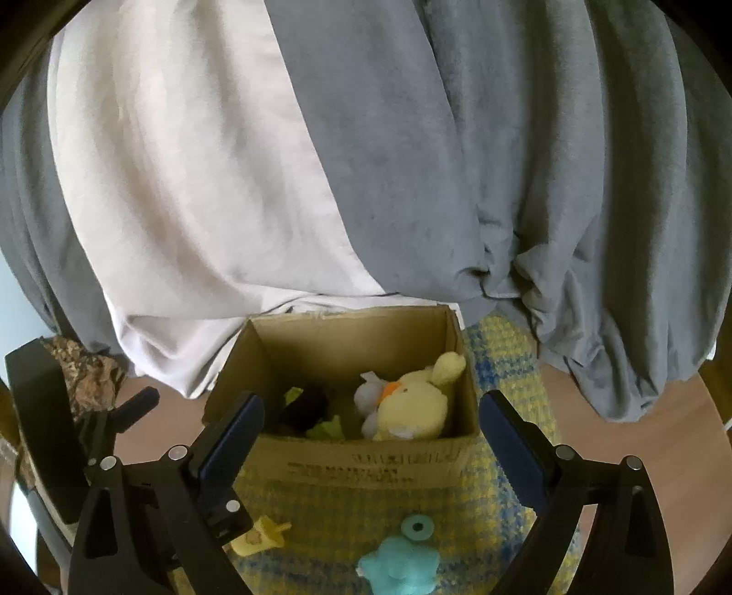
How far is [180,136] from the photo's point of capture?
0.230m

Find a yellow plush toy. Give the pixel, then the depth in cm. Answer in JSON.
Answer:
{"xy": [417, 402], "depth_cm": 19.7}

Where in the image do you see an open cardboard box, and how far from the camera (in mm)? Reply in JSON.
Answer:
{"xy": [366, 462], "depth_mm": 207}

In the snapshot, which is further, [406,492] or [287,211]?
[287,211]

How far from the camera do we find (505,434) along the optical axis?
84 millimetres

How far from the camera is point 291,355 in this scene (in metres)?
0.342

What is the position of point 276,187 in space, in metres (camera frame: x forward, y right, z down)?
(0.324, -0.120, -0.163)

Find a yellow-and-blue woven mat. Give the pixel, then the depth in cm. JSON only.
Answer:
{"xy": [508, 365], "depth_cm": 38.5}

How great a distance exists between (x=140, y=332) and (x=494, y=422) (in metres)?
0.454

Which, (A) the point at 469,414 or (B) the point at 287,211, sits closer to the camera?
(A) the point at 469,414

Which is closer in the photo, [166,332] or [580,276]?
[580,276]

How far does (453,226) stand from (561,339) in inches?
9.57

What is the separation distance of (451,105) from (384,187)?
11.9 cm

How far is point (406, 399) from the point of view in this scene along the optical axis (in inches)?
7.94

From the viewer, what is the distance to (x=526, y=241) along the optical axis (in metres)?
0.320

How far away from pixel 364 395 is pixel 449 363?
0.125 meters

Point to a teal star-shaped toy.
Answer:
(400,568)

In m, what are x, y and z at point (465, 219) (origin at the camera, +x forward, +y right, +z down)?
(0.289, 0.106, -0.106)

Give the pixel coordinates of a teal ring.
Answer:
[415,527]

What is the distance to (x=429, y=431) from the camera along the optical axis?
0.187 meters

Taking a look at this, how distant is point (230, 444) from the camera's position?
79mm

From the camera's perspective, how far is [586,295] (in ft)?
1.076
